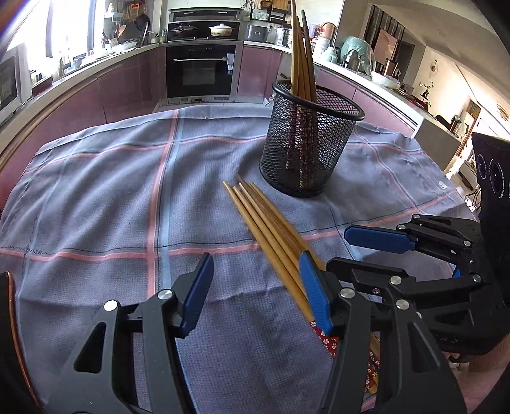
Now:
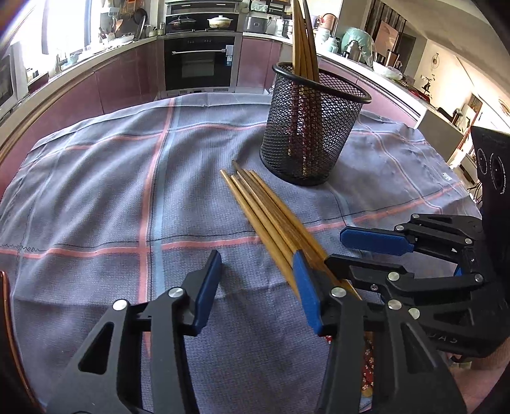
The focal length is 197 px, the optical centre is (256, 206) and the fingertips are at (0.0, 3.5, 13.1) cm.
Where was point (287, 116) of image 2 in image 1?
[286, 130]
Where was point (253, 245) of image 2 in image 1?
[253, 252]
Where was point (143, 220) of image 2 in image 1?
[150, 227]
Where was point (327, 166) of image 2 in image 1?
[322, 178]
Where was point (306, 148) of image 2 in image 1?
[303, 162]
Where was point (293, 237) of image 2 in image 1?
[291, 245]
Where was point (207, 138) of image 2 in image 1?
[210, 151]
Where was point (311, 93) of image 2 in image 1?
[308, 109]
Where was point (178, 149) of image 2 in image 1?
[183, 160]
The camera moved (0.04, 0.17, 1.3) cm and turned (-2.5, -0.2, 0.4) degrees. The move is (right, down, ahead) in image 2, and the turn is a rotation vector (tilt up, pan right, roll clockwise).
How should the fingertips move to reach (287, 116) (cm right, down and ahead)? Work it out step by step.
In image 1: (286, 130)
Lens distortion: small
Without the rotation = (286, 130) rotated by (2.5, 0.2, -0.4) degrees = (287, 120)
Shift in y = 120 − 116 = 4 px, too small to triangulate
Estimated depth ≈ 14.4 cm
Right of the camera ≈ 2.5 cm
Down from the camera ≈ -7.2 cm
From the fingertips = (right, down, depth) − fingertips = (2.5, -7.2, 14.4) − (0.0, 3.5, 13.1) = (2.5, -10.7, 1.3) cm
Between the fingers? no
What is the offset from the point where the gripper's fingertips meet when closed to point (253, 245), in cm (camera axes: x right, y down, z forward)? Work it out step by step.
In image 1: (253, 252)
Lens distortion: small
Without the rotation = (253, 252) rotated by (2.5, 0.2, -0.4) degrees = (254, 243)
Shift in y = 243 − 245 = -2 px, too small to triangulate
Estimated depth ≈ 13.7 cm
Right of the camera = (x − centre x) × depth ÷ focal length = (253 − 256) × 13.7 ÷ 197 = -0.2 cm
Down from the camera = (y − centre y) × depth ÷ focal length = (245 − 206) × 13.7 ÷ 197 = 2.7 cm
From the fingertips = (right, down, depth) − fingertips = (-0.2, 2.7, 13.7) − (0.0, 3.5, 13.1) = (-0.2, -0.8, 0.6) cm
Between the fingers? maybe
